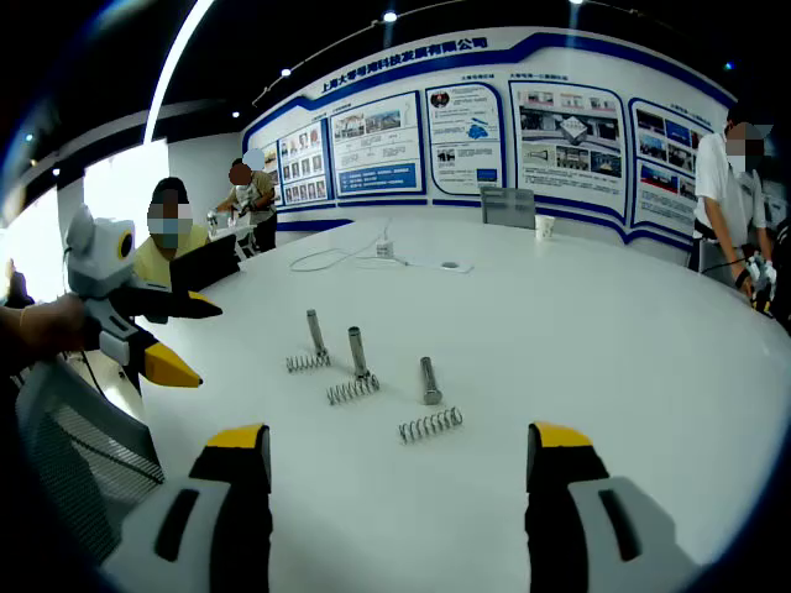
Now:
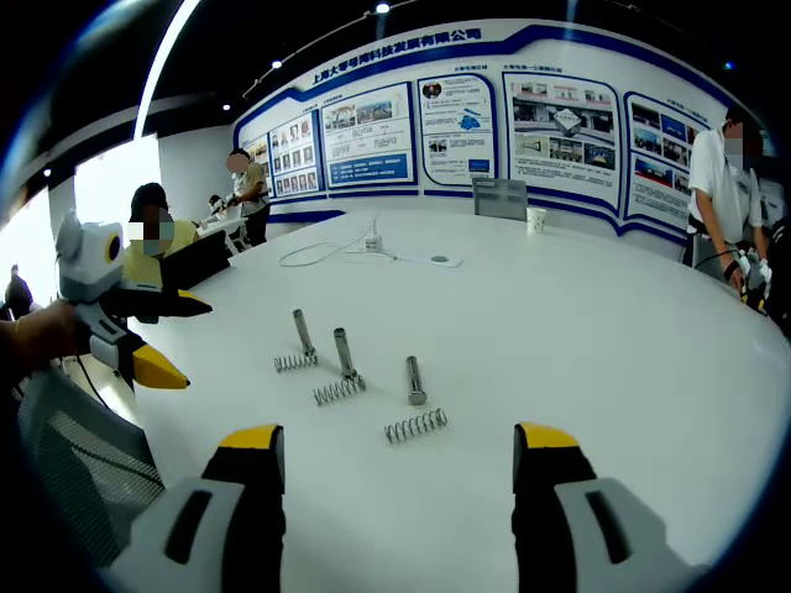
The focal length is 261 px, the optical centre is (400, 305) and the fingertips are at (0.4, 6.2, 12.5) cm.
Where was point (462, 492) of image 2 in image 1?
[476, 491]
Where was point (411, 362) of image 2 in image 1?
[425, 363]
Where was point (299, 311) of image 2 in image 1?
[313, 312]
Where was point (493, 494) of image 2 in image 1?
[507, 493]
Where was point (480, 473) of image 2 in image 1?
[494, 472]
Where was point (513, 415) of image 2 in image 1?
[526, 415]
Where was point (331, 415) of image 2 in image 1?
[344, 414]
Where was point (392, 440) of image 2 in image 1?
[406, 439]
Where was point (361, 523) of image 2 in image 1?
[373, 523]
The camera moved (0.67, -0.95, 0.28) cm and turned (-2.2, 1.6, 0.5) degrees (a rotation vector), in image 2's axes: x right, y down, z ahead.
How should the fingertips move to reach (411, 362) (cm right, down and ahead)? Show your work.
In image 1: (425, 363)
Lens distortion: too large to triangulate
Depth ≈ 25.9 cm
Right of the camera = (x - centre x) · depth / focal length = (411 - 400) · 25.9 / 261 = 1.1 cm
Down from the camera = (y - centre y) · depth / focal length = (362 - 305) · 25.9 / 261 = 5.7 cm
From the fingertips = (right, down, depth) - fingertips = (1.1, 5.7, 25.9) - (0.4, 6.2, 12.5) = (0.7, -0.5, 13.4) cm
If I closed now, would that point be between the fingertips? no
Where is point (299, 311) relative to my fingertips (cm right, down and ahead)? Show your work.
In image 1: (313, 312)
Lens distortion: small
Without the rotation = (313, 312) rotated by (2.2, -1.6, -0.5) degrees = (305, 303)
Parallax in y = 303 - 311 = -8 px, too small to triangulate
Depth ≈ 27.7 cm
Right of the camera ≈ -11.3 cm
Down from the camera ≈ 0.7 cm
From the fingertips = (right, down, depth) - fingertips = (-11.3, 0.7, 27.7) - (0.4, 6.2, 12.5) = (-11.7, -5.5, 15.2) cm
If I closed now, would that point be between the fingertips? no
